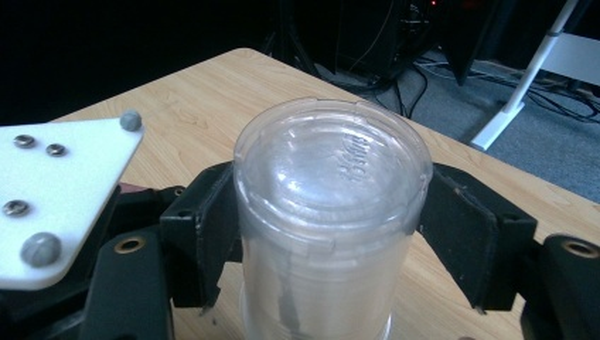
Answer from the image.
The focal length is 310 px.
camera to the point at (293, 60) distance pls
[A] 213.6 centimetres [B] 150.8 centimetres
B

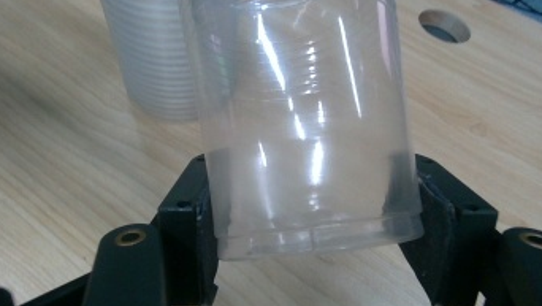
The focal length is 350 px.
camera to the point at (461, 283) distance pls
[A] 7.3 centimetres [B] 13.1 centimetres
A

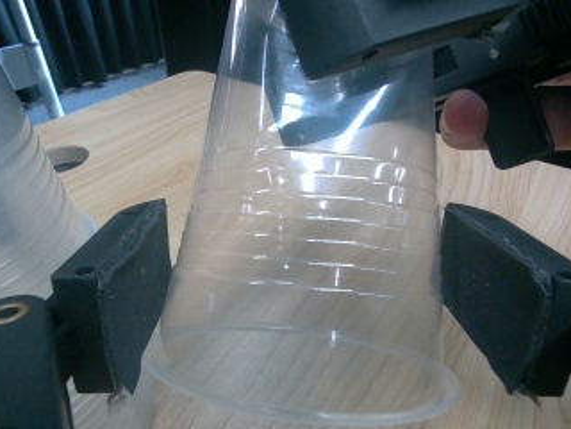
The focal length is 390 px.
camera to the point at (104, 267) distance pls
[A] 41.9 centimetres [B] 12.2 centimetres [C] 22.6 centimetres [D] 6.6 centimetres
D

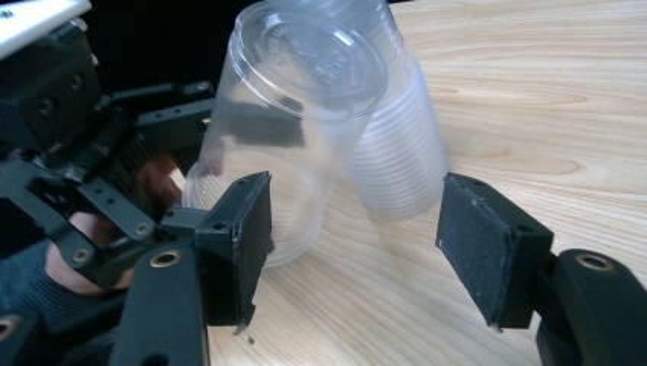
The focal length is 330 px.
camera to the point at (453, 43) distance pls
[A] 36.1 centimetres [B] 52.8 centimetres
A

